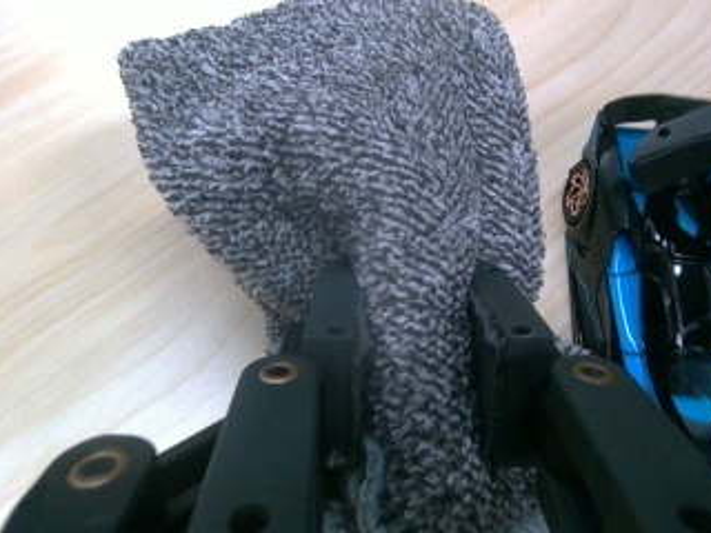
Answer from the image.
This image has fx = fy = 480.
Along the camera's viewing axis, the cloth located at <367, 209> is 8.3 cm out.
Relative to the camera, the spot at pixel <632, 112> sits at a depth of 15.8 cm.
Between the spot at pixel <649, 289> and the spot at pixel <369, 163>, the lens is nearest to the spot at pixel <369, 163>.
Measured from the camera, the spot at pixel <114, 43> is 18.7 cm away.
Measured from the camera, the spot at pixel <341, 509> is 7.8 cm away.
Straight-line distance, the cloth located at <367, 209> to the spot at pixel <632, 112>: 12.4 cm.
